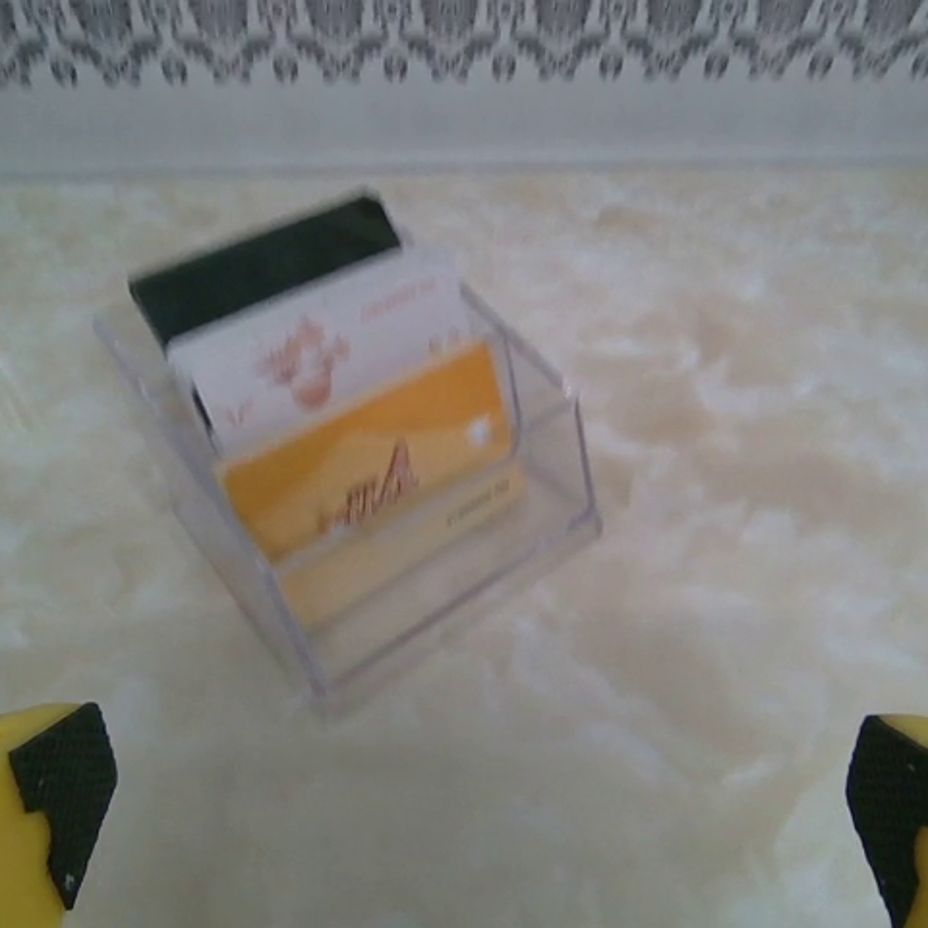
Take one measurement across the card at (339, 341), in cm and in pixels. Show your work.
True size ≈ 8.3 cm
Opposite edges: (200, 401), (459, 290)
Size in pixels = √((459 - 200)² + (401 - 290)²) = 282 px
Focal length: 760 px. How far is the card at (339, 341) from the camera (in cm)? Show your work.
Depth = focal length × true size / size in pixels = 760 × 8.3 / 282 = 22.4 cm
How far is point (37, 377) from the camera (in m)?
0.301
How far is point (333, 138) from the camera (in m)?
0.434
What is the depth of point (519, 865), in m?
0.178
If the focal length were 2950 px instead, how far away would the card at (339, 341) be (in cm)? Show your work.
Depth = focal length × true size / size in pixels = 2950 × 8.3 / 282 = 86.8 cm
